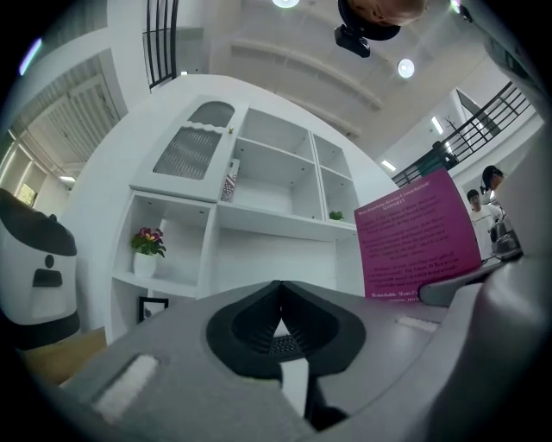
If you measured straight from the spot at (x=379, y=210) to the spot at (x=187, y=191) with a ruler, what would you get (cm)? Answer in JSON. -> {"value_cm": 45.1}
I'd like the distance from the camera to the spot at (x=311, y=262). Answer in cm. Answer in JSON. -> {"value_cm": 70.1}
how much further back is the spot at (x=204, y=106) compared to the spot at (x=187, y=191)
Answer in cm. Answer in JSON. -> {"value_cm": 15.3}
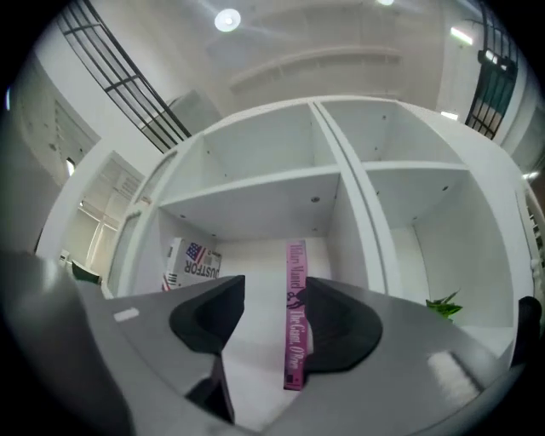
If you measured straight from the spot at (x=264, y=143) to the spot at (x=329, y=231) with a ruler, what would you get (cm)? Answer in JSON. -> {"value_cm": 37.3}
I'd like the distance from the camera to the spot at (x=324, y=152). Answer in cm. Answer in JSON. -> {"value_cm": 23.4}
how much further back is the spot at (x=308, y=255) compared to the spot at (x=285, y=218)
Answer in cm. Answer in JSON. -> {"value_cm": 7.4}
